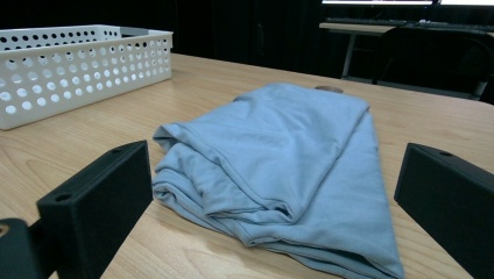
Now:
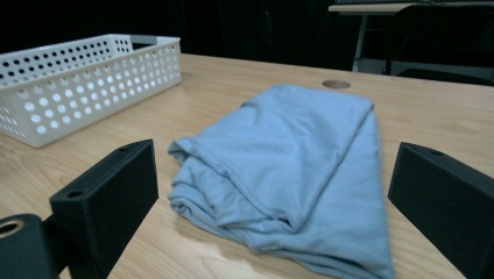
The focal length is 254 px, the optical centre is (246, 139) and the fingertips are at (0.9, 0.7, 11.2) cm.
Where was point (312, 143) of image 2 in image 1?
[309, 137]
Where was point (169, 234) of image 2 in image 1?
[149, 224]
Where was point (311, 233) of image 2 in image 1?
[312, 224]
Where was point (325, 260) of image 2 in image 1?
[326, 255]
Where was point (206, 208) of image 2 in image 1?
[194, 195]
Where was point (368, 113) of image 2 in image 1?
[365, 113]
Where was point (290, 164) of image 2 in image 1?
[286, 156]
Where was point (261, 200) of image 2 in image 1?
[255, 189]
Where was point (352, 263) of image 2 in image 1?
[357, 257]
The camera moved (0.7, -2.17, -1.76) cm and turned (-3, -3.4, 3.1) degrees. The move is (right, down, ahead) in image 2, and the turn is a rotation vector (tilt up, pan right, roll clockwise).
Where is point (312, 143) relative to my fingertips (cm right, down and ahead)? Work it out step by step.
In image 1: (309, 137)
Lens distortion: small
With the camera's turn undone = (309, 137) rotated by (3, 3.4, -3.1) degrees = (325, 120)
Disparity in y = 120 − 143 = -23 px
Pixels from centre = 120 − 139 = -19 px
Depth = (focal length × move down − pixels from centre × move ahead) / disparity = (254 × (-2.17) − (-19) × (-1.76)) / (-23) = (-551.18 − 33.44) / (-23) = -584.62 / (-23) = 25.4 cm
Right of the camera = (x − centre x) × depth / focal length = (312 − 246) × 25.4 / 254 = 6.6 cm
Down from the camera = (y − centre y) × depth / focal length = (143 − 139) × 25.4 / 254 = 0.4 cm
Offset = (right, down, depth) − fingertips = (6.6, 0.4, 25.4) − (0.9, 0.7, 11.2) = (5.7, -0.3, 14.2) cm
If I closed now, would that point be between the fingertips? no
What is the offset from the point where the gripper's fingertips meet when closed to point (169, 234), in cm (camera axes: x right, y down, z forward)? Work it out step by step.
In image 1: (149, 224)
Lens distortion: small
With the camera's turn undone = (149, 224) rotated by (3, 3.4, -3.1) degrees = (171, 212)
Disparity in y = 212 − 234 = -22 px
Pixels from centre = 212 − 139 = 73 px
Depth = (focal length × move down − pixels from centre × move ahead) / disparity = (254 × (-2.17) − 73 × (-1.76)) / (-22) = (-551.18 − (-128.48)) / (-22) = -422.7 / (-22) = 19.2 cm
Right of the camera = (x − centre x) × depth / focal length = (169 − 246) × 19.2 / 254 = -5.8 cm
Down from the camera = (y − centre y) × depth / focal length = (234 − 139) × 19.2 / 254 = 7.2 cm
Offset = (right, down, depth) − fingertips = (-5.8, 7.2, 19.2) − (0.9, 0.7, 11.2) = (-6.7, 6.5, 8.0) cm
If I closed now, would that point be between the fingertips? no
